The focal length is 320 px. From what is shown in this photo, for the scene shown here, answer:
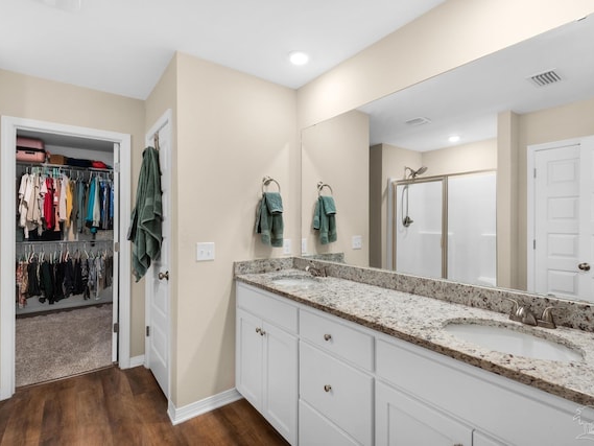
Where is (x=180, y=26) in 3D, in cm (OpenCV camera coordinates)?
(-65, -110, 181)

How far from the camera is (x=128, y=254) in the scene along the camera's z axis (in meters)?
2.77

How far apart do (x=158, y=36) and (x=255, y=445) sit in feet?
7.95

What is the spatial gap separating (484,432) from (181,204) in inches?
73.0

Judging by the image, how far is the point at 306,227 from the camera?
8.23ft

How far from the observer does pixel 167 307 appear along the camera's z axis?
88.9 inches

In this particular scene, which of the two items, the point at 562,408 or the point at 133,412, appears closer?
the point at 562,408

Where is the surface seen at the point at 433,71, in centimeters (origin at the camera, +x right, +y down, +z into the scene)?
(71, -78, 163)

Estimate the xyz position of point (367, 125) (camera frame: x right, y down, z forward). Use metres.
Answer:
(0.46, -0.62, 2.03)

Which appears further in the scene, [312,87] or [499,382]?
[312,87]

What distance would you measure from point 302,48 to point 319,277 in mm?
1511

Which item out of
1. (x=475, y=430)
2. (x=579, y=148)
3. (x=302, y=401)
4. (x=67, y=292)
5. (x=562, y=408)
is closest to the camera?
(x=562, y=408)

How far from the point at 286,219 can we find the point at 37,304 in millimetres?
4166

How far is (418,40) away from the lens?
169 centimetres

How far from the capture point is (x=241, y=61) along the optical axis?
218cm

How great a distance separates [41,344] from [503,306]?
4081 millimetres

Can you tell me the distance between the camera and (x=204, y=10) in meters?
1.68

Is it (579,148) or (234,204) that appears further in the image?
(234,204)

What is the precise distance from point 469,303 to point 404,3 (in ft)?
4.90

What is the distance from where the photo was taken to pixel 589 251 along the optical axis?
1146 millimetres

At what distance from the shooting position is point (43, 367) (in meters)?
2.79

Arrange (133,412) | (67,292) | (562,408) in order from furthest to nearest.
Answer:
(67,292), (133,412), (562,408)

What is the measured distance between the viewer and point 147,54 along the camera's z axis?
2109mm
